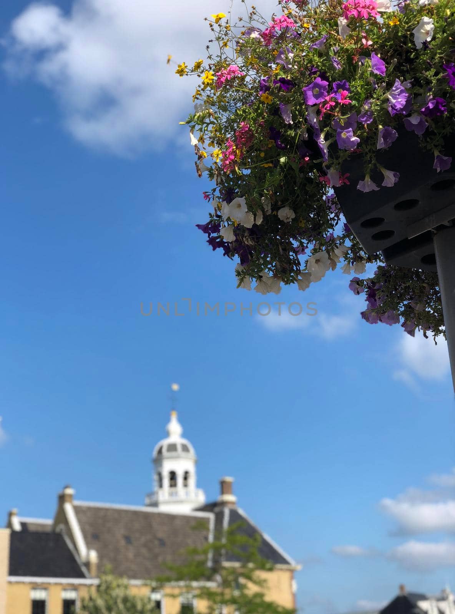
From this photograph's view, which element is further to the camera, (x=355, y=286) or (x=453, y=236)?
(x=355, y=286)

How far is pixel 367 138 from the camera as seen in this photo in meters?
1.86

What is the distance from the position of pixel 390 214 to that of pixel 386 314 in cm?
63

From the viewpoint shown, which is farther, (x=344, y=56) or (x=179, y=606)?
(x=179, y=606)

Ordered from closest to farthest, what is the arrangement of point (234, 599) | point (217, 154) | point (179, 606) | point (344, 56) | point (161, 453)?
point (344, 56), point (217, 154), point (234, 599), point (179, 606), point (161, 453)

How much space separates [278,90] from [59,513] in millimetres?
41512

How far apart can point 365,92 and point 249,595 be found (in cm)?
3016

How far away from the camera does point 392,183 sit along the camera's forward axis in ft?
6.09

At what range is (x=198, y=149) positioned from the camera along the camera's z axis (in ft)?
7.57

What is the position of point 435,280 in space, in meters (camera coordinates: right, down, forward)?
(0.72, -0.09, 2.45)

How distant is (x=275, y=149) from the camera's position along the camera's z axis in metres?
2.04

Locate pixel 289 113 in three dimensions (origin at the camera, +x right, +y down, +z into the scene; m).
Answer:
(0.17, -0.53, 1.93)

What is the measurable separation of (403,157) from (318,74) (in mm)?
317

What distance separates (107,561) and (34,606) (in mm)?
4461

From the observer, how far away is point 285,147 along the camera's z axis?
2018 mm

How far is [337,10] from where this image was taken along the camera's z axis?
196cm

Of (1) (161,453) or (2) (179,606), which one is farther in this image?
(1) (161,453)

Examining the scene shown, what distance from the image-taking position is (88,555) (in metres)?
36.9

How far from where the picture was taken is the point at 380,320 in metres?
2.59

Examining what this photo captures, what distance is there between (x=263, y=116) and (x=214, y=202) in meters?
0.37

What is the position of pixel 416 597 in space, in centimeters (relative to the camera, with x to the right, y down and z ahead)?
(1172, 1806, 4409)

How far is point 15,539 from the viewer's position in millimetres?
36906

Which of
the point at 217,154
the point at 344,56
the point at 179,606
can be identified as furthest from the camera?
the point at 179,606
